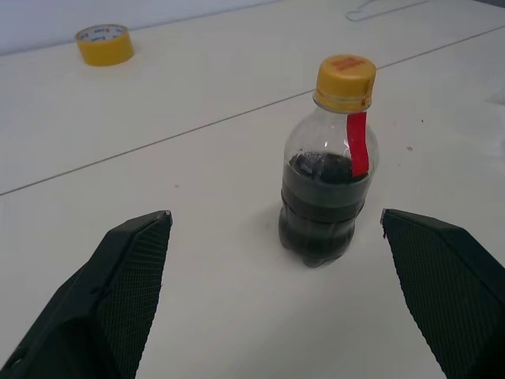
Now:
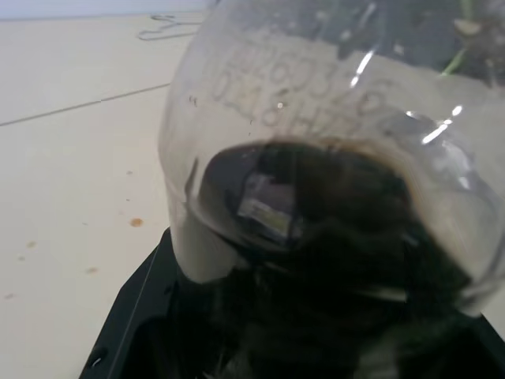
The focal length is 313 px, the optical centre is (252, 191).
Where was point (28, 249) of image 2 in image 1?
hidden
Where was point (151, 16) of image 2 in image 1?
out of view
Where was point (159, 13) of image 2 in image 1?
out of view
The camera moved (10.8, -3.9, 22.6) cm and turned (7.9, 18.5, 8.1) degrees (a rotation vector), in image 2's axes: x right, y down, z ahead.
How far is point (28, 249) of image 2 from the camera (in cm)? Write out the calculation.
Same point in image 1: hidden, so can't triangulate
Depth ≈ 15.9 cm
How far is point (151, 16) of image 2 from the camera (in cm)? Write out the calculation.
Same point in image 1: out of view, so can't triangulate
Depth ≈ 64.4 cm
